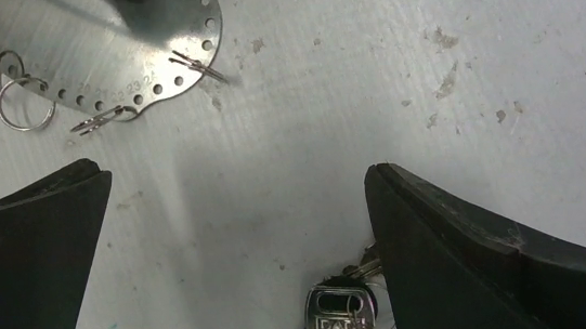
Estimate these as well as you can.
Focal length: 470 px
> In image terms, is the thin key at (x=340, y=305) left of the end effector?
No.
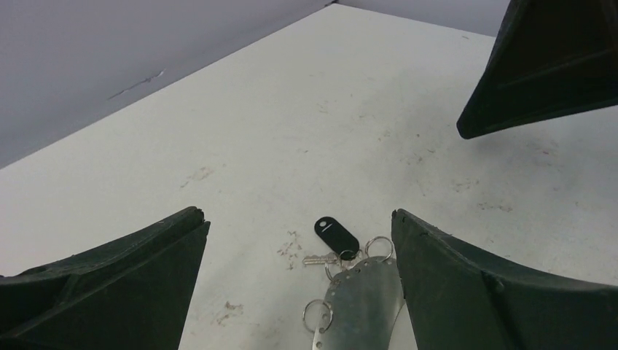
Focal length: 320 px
> In image terms, is the thin key left of the end effector?
No.
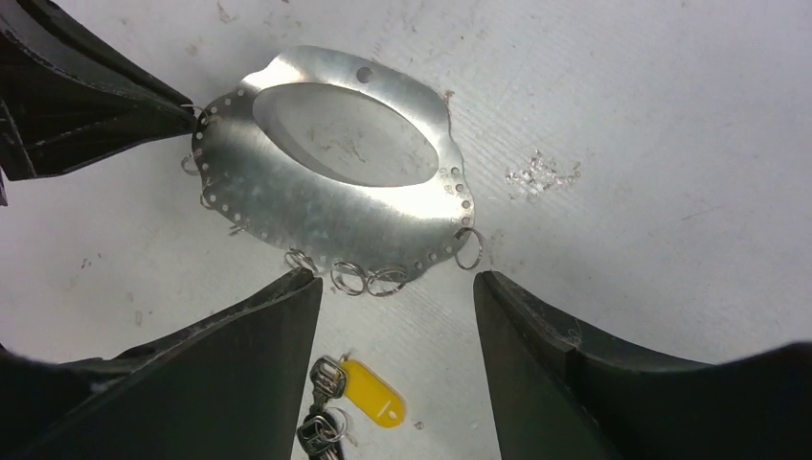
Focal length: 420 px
> In image terms, is the yellow tag left of the end effector?
Yes.
